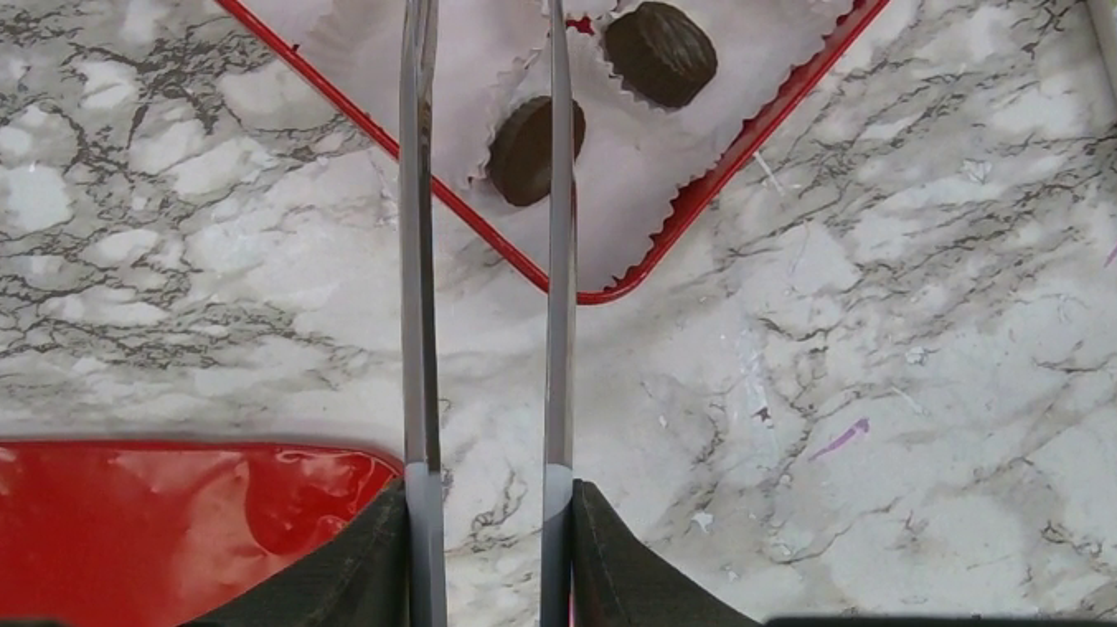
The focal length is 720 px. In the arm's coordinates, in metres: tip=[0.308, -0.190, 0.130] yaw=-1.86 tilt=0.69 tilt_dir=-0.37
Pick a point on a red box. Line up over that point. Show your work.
Red box: pixel (688, 202)
Spot straight below the gripper: (485, 399)
Error right in the image ≈ 0.070 m
Error up in the image ≈ 0.069 m
Image right, in the arm's axes = (cos(yaw), sin(yaw)) = (cos(-1.86), sin(-1.86)) = (-0.285, -0.958)
Image up, in the arm's axes = (-sin(yaw), cos(yaw)) = (0.958, -0.285)
Move = error right × image right + error up × image up = 0.070 × (-0.285, -0.958) + 0.069 × (0.958, -0.285) = (0.046, -0.087) m
New position = tip + move = (0.308, -0.190) + (0.046, -0.087) = (0.354, -0.277) m
Length of the move = √(0.046² + (-0.087)²) = 0.098 m
Lined up before the move (within 0.02 m)? 0.098 ≥ 0.02, so no
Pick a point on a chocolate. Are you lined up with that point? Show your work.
Chocolate: pixel (659, 50)
Spot straight below the gripper: (485, 399)
Error right in the image ≈ 0.054 m
Error up in the image ≈ 0.112 m
Image right, in the arm's axes = (cos(yaw), sin(yaw)) = (cos(-1.86), sin(-1.86)) = (-0.285, -0.958)
Image up, in the arm's axes = (-sin(yaw), cos(yaw)) = (0.958, -0.285)
Move = error right × image right + error up × image up = 0.054 × (-0.285, -0.958) + 0.112 × (0.958, -0.285) = (0.092, -0.084) m
New position = tip + move = (0.308, -0.190) + (0.092, -0.084) = (0.400, -0.274) m
Length of the move = √(0.092² + (-0.084)²) = 0.125 m
Lined up (within 0.02 m)? 0.125 ≥ 0.02, so no
